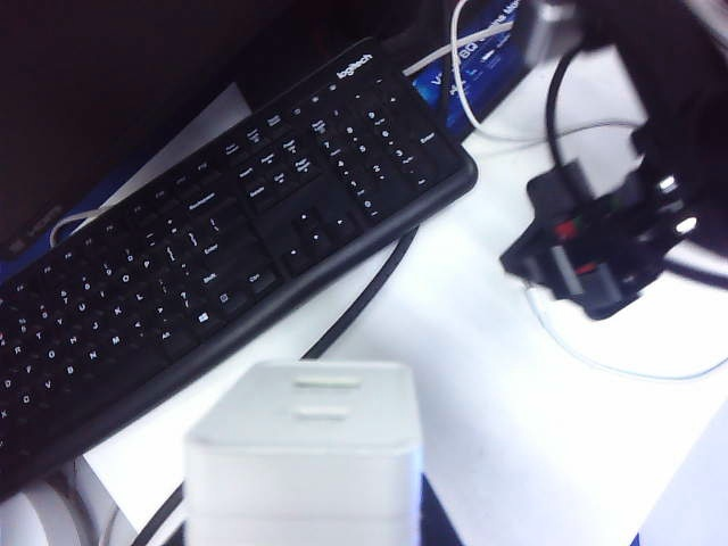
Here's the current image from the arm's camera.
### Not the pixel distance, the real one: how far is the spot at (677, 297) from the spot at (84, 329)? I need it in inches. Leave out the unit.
15.8

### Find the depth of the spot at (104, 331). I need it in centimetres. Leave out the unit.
36.5

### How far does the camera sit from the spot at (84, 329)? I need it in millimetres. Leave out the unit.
369

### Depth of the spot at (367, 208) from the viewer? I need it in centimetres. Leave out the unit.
35.4

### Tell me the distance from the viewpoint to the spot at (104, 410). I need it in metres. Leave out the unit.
0.349

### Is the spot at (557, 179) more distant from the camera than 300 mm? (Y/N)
N.

